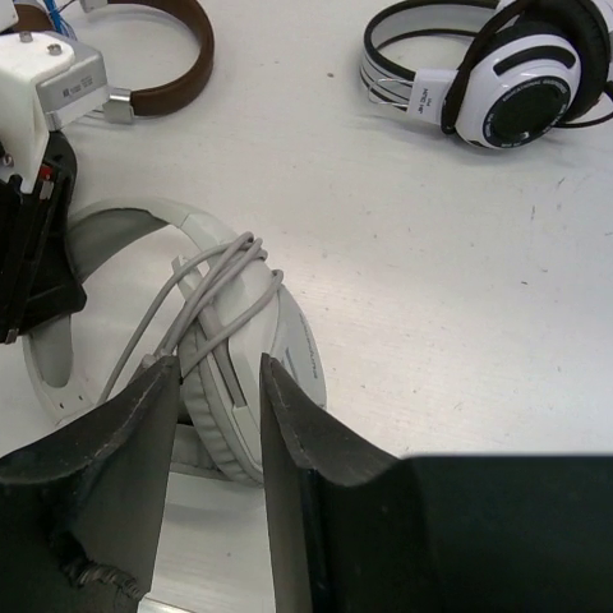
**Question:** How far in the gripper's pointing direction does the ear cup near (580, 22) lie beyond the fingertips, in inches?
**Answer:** 13.0 in.

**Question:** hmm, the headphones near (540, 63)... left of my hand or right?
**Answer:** Right.

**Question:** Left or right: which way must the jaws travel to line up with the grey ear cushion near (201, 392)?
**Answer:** Left.

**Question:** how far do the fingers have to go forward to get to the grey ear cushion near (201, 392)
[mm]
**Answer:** 41 mm.

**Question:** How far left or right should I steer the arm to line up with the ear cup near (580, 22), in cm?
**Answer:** 26.4 cm right.

